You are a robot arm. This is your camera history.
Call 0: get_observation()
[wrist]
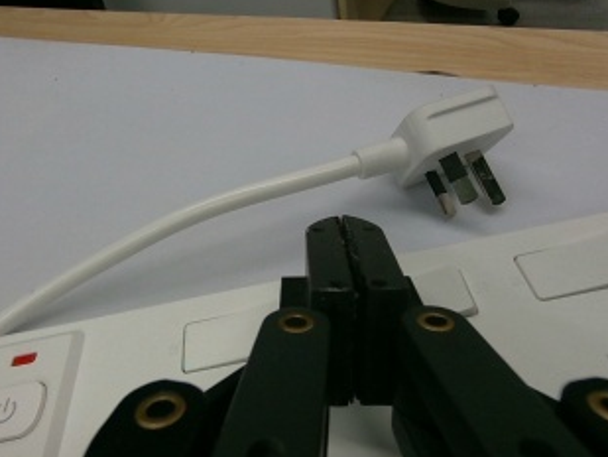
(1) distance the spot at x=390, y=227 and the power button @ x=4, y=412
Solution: About 13 cm.
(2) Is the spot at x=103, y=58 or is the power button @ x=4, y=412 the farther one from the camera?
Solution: The spot at x=103, y=58.
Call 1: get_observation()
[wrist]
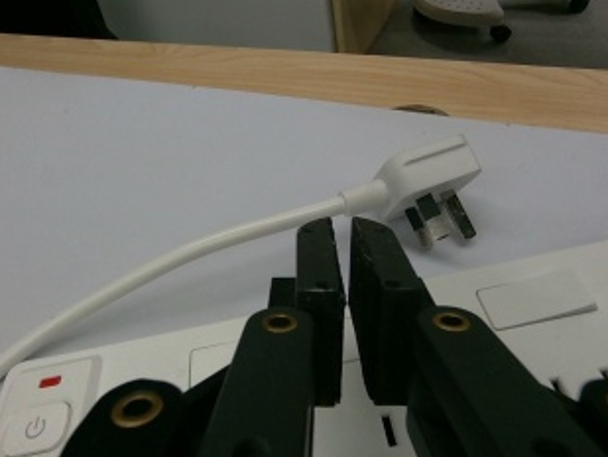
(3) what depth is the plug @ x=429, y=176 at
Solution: About 15 cm.
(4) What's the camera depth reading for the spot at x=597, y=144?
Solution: About 20 cm.
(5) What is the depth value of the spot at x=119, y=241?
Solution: About 20 cm.
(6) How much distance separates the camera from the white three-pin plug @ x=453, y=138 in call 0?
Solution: About 14 cm.
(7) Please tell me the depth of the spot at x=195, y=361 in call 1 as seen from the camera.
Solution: About 13 cm.
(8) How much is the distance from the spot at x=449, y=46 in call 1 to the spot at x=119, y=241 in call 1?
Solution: About 156 cm.
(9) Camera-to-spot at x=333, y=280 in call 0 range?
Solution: About 8 cm.
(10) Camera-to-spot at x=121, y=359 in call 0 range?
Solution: About 11 cm.
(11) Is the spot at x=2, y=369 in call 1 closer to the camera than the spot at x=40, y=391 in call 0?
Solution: No.
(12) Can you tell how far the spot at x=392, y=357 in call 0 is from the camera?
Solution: About 7 cm.
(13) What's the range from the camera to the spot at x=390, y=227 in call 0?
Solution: About 16 cm.
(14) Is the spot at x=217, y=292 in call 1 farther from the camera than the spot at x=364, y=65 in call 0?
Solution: No.
